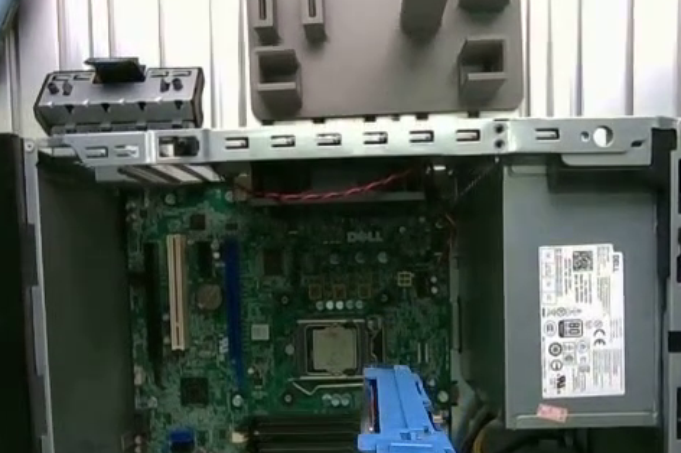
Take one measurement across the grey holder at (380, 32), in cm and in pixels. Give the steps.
Physical span ≈ 20.5 cm
Edge pixels: (248, 35), (519, 31)
Span in the image = √((519 - 248)² + (35 - 31)²) = 271 px
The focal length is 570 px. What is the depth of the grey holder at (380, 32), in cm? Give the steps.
Distance = focal length × physical span / span in the image = 570 × 20.5 / 271 = 43.1 cm
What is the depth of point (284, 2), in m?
0.426
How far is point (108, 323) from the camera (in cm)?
39.9
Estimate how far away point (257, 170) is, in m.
0.284
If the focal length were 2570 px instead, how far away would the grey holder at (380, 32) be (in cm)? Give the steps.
Distance = focal length × physical span / span in the image = 2570 × 20.5 / 271 = 194.4 cm
